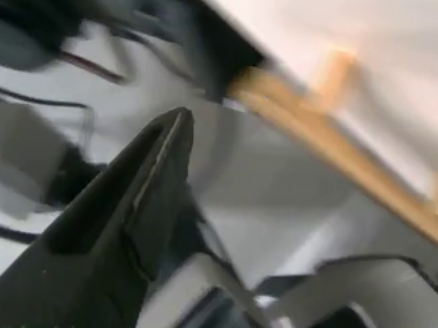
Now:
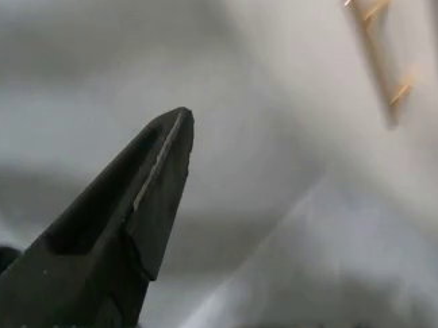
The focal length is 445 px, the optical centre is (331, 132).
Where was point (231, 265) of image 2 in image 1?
[336, 199]
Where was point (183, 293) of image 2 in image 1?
[289, 225]
